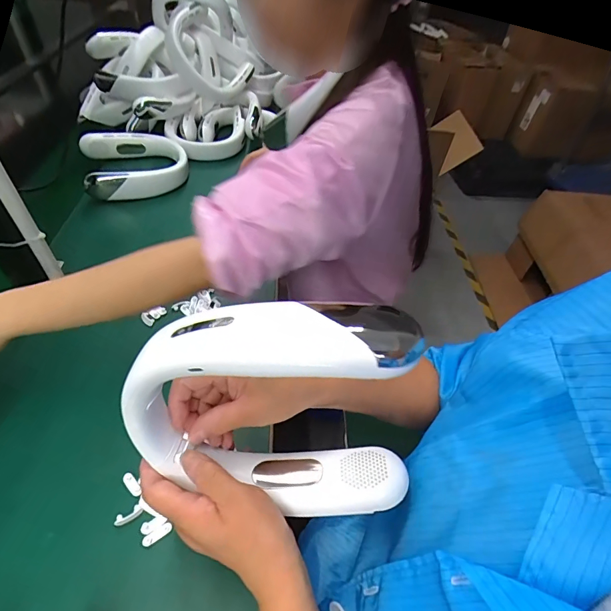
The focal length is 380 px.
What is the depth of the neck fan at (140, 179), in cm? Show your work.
Opposite edges: (84, 178), (188, 177)
Actual size ~ 21.4 cm
Size in pixels = sqrt((188 - 84)**2 + (178 - 177)**2) = 104 px
Depth = focal length * actual size / size in pixels = 380 * 21.4 / 104 = 78.2 cm
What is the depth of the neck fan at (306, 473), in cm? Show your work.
Opposite edges: (133, 362), (417, 362)
Actual size ~ 21.2 cm
Size in pixels = 417 - 133 = 284 px
Depth = focal length * actual size / size in pixels = 380 * 21.2 / 284 = 28.4 cm
